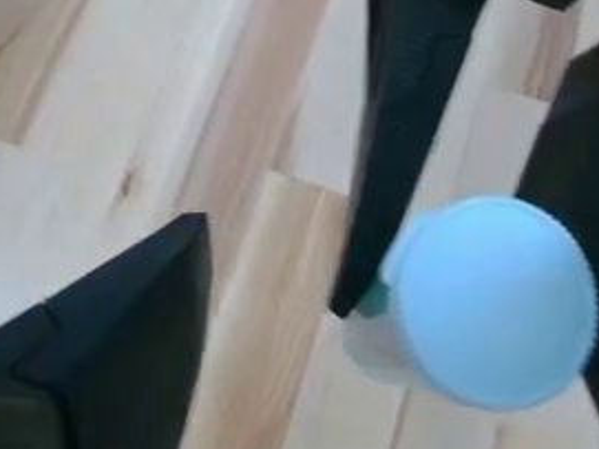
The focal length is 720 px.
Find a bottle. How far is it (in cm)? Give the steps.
Location: (471, 324)
Edges: (450, 398), (510, 197)
Apparent size = √((510 - 450)² + (398 - 197)²) = 210 px
Physical size ≈ 2.5 cm
Distance = focal length · physical size / apparent size = 720 · 2.5 / 210 = 8.6 cm
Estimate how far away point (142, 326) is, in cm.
7.6
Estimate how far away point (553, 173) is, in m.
0.13
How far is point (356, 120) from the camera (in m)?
0.35
